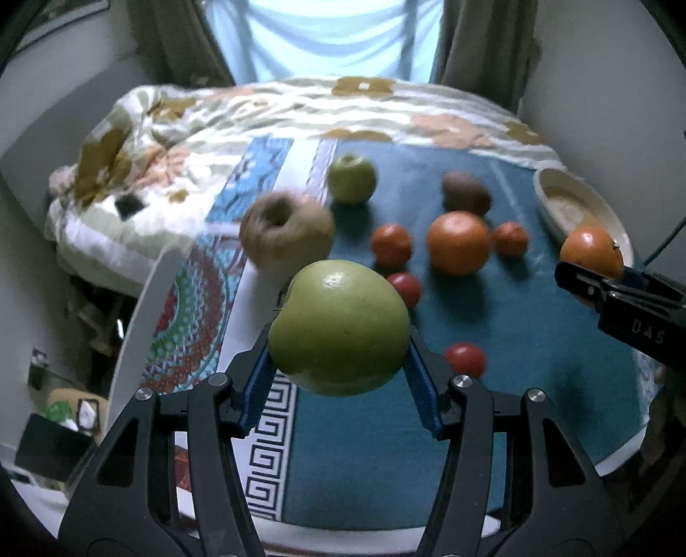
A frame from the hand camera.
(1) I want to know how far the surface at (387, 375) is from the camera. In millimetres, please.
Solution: 83 mm
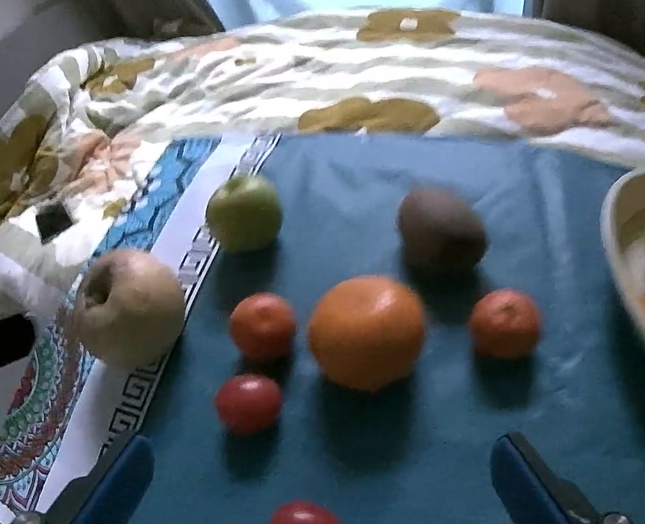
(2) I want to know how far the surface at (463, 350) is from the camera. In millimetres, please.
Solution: 202 mm
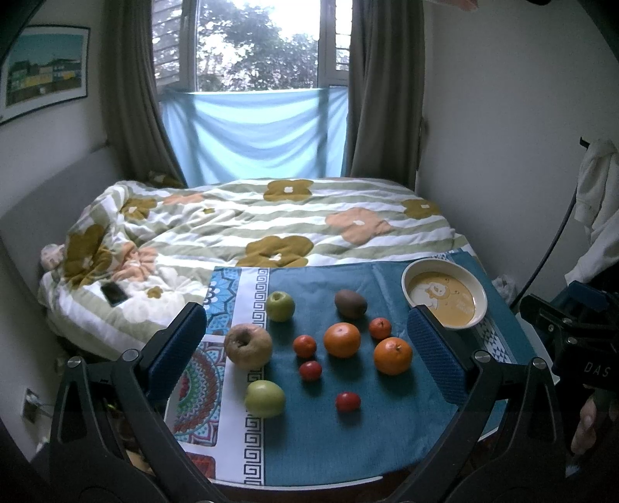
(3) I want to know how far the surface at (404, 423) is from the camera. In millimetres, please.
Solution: 234 mm
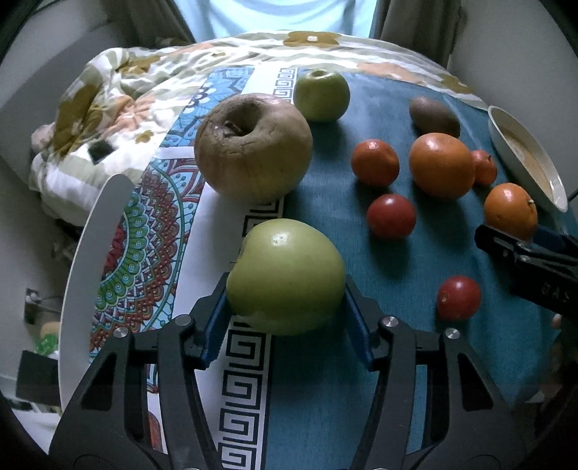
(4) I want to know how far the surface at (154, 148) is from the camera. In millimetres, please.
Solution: 449 mm
